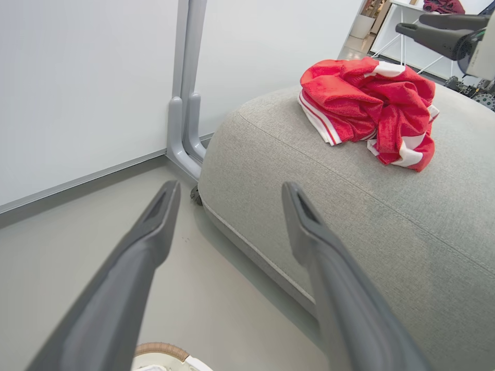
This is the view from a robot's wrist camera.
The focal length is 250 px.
(1) Can you estimate how long the clothing at (359, 94) is in inches?
Solution: 7.8 inches
(2) Hey, which is nearer the camera, the clothing at (359, 94) or the grey partition post at (185, 100)?
Solution: the clothing
(3) Work out how far the seat at (385, 215) is from the camera's viewpoint. Report lengths in inches.
Solution: 13.3 inches
(4) What's the clothing at (359, 94)'s width in inches?
Solution: 4.6 inches
